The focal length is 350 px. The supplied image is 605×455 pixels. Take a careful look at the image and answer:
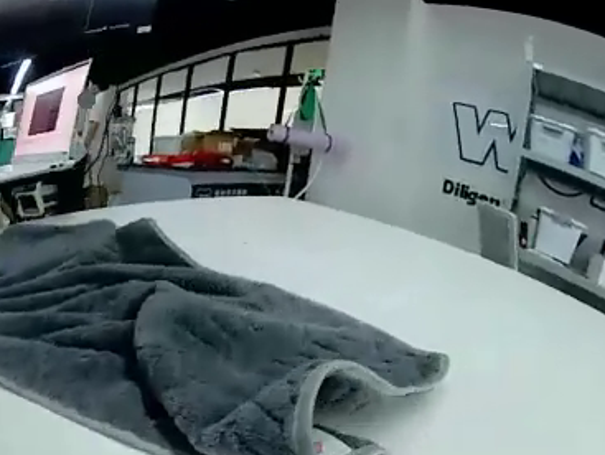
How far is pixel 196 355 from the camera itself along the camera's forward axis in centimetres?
20.4

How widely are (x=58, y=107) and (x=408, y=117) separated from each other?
242.5cm

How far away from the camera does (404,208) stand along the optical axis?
8.684 feet

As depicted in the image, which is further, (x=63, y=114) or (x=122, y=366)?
(x=63, y=114)

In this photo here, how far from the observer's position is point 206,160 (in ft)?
8.176

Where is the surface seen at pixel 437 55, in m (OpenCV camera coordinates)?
(1.037, -1.430, 2.376)

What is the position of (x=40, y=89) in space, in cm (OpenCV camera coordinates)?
(-67.6, -43.5, 69.6)

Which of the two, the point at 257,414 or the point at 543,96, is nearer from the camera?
the point at 257,414

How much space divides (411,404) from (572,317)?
22.53 inches

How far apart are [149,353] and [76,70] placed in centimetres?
78.0

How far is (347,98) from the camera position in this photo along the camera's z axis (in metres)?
2.796

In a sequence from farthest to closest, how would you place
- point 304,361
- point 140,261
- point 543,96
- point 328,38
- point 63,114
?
point 328,38, point 543,96, point 63,114, point 140,261, point 304,361

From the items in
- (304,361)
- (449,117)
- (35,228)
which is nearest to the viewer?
(304,361)

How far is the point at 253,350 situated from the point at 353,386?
0.076 m

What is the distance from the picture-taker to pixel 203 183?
2.388m

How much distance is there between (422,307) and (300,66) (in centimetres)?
394.6

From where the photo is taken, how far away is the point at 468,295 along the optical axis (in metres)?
0.516

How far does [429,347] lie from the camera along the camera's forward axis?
1.048 feet

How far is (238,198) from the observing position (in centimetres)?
112.6

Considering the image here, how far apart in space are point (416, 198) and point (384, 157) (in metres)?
0.406

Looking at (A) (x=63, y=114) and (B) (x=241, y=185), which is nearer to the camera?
(A) (x=63, y=114)

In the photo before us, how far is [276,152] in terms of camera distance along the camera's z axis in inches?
110.79

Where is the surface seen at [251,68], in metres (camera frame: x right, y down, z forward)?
(-0.633, -2.176, 4.295)
